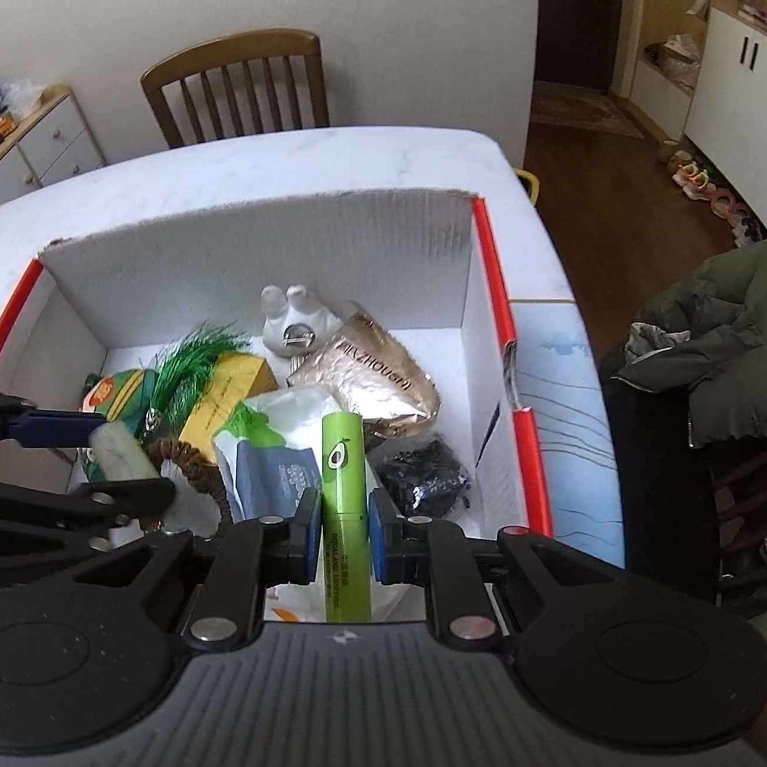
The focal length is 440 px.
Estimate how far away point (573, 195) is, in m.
1.473
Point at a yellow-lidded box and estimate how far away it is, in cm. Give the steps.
Location: (241, 376)
Edges: (189, 443), (261, 357)
Size in the image = sqrt((261 - 189)^2 + (443 - 357)^2) = 112 px
Actual size: about 6.4 cm
Depth = focal length * actual size / size in the image = 440 * 6.4 / 112 = 25.1 cm
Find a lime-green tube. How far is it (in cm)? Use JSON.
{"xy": [343, 441], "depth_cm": 15.2}
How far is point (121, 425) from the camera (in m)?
0.202
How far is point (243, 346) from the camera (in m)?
0.300
